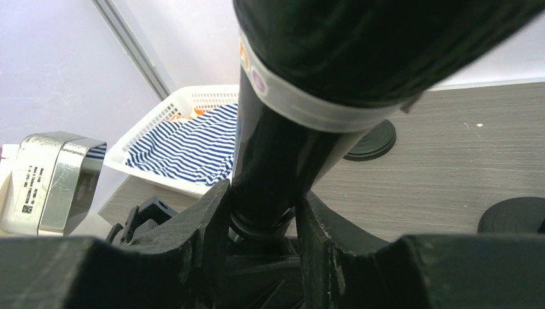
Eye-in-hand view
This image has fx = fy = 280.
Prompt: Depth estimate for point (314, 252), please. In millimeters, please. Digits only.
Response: 82

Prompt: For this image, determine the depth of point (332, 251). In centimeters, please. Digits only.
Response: 6.5

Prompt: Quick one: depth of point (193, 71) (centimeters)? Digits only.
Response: 76.1

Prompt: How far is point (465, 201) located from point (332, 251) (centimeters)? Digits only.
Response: 37.3

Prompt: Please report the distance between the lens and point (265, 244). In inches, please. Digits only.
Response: 5.8

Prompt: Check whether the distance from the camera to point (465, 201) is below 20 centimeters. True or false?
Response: false

